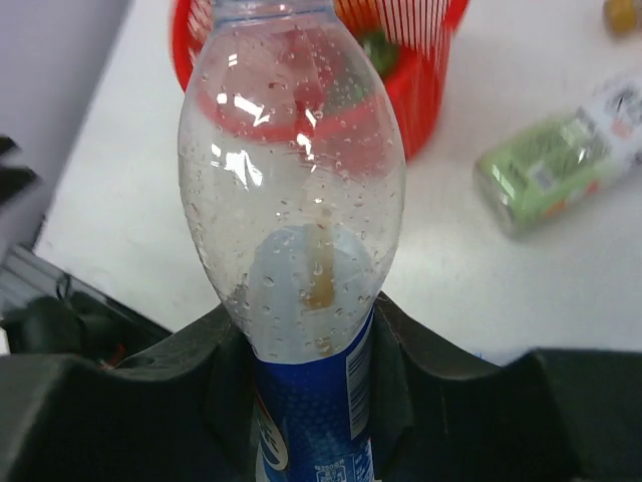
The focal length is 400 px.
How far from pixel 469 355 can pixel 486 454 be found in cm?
3.4

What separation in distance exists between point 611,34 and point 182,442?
548 millimetres

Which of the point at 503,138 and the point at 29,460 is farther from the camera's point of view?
the point at 503,138

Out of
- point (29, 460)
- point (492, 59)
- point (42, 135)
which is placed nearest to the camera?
point (29, 460)

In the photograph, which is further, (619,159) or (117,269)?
(117,269)

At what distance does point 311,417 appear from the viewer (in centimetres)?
10.2

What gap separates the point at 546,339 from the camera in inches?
15.70

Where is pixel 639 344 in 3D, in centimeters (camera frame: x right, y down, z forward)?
(30.5, 10.0, 37.1)

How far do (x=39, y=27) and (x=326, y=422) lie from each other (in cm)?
79.2

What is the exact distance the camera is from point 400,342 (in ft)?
0.284

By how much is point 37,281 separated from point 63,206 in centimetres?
13.3

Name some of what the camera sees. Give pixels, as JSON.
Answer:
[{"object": "Pepsi bottle", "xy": [292, 192]}]

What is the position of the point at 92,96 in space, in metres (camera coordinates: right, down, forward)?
(-0.413, -0.261, 0.714)

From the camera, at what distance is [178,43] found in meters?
0.336

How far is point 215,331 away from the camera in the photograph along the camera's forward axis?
0.092 m

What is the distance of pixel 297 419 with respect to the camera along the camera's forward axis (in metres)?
0.102

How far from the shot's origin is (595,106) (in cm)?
34.4

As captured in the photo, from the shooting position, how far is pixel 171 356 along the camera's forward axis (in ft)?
0.252
